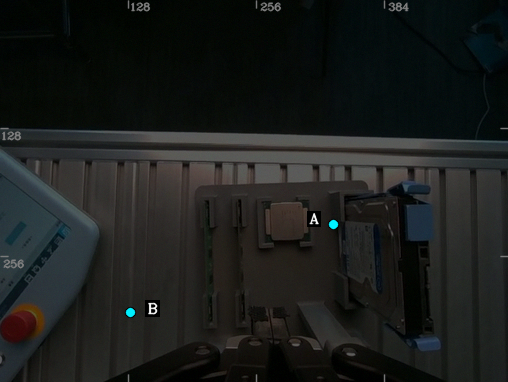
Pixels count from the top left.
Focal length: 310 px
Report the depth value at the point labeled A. 37.5 cm
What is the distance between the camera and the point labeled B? 36.9 cm
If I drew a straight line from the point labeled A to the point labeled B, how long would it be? 26.5 cm
